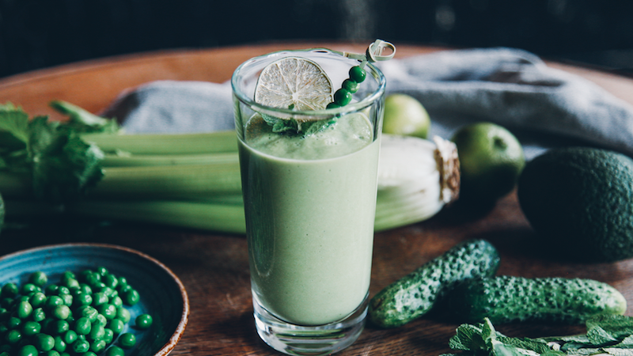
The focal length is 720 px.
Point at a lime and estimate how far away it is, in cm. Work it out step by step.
Pixel: (487, 161)
Edge pixels: (484, 122), (490, 201)
Span in the image = sqrt((490 - 484)^2 + (201 - 122)^2) = 79 px
Actual span: about 6.2 cm
Depth = focal length * actual span / span in the image = 720 * 6.2 / 79 = 56.5 cm
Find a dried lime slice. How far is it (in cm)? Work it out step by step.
Pixel: (293, 85)
Edge pixels: (257, 83), (331, 87)
Span in the image = sqrt((331 - 257)^2 + (87 - 83)^2) = 74 px
Actual span: about 4.0 cm
Depth = focal length * actual span / span in the image = 720 * 4.0 / 74 = 38.9 cm
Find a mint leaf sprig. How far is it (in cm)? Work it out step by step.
Pixel: (297, 125)
Edge pixels: (266, 123), (335, 123)
Span in the image = 335 - 266 = 69 px
Actual span: about 3.6 cm
Depth = focal length * actual span / span in the image = 720 * 3.6 / 69 = 37.6 cm
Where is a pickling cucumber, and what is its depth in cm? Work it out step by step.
Pixel: (533, 300)
Edge pixels: (446, 300), (625, 300)
Span in the image = 625 - 446 = 179 px
Actual span: about 10.9 cm
Depth = focal length * actual span / span in the image = 720 * 10.9 / 179 = 43.8 cm
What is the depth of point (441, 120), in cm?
65.8
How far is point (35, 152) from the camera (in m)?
0.52
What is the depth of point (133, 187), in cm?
53.7
